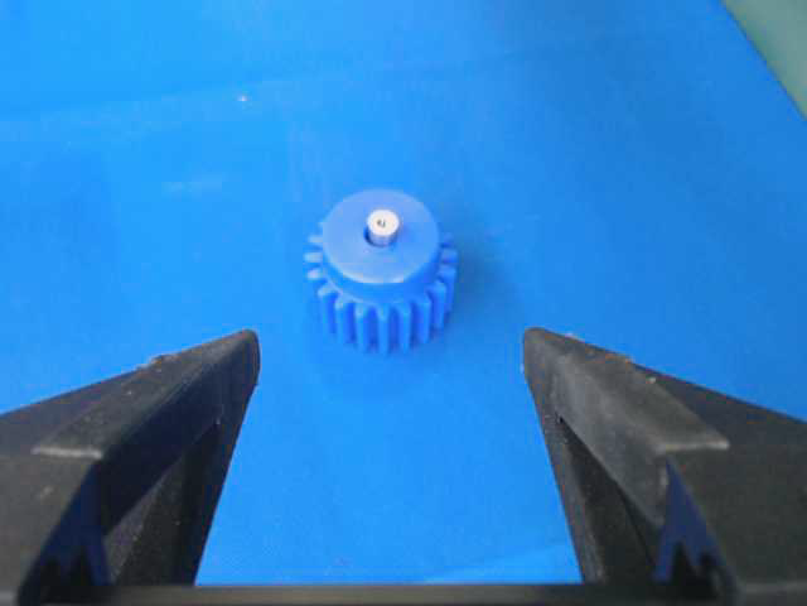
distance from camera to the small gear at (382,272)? It's 32.4 centimetres away.
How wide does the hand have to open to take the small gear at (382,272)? About 6.1 centimetres, judging by the image.
